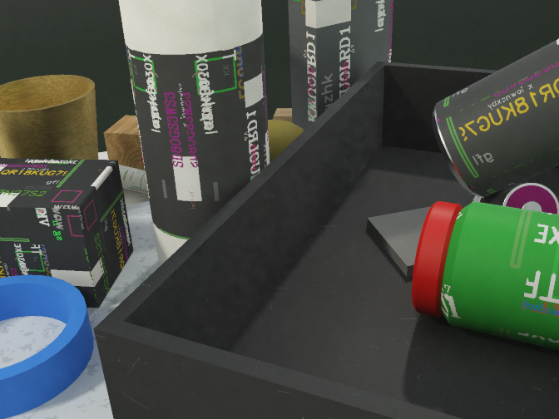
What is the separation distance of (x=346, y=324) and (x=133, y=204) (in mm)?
225

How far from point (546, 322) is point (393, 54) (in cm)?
69.6

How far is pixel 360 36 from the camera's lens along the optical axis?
55.7 centimetres

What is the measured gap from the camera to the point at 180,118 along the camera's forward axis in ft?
1.158

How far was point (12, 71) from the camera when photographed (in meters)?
0.847

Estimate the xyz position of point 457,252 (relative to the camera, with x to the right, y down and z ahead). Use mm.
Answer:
(87, 21, 333)

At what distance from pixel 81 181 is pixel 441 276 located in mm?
214

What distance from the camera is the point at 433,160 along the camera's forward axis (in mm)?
557

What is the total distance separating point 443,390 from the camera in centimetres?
32.8

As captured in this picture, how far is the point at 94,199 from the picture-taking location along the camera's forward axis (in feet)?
1.277

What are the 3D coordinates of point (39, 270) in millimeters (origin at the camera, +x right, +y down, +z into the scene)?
(-143, 36, 393)

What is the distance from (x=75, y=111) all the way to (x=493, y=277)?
289 millimetres

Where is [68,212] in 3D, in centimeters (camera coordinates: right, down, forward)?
(-11.8, 0.2, 37.0)

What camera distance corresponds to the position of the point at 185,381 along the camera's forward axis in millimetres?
255

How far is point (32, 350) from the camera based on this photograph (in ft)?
1.212

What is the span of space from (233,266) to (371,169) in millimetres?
227

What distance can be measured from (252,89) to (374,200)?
173 mm

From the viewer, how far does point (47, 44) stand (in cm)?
84.2
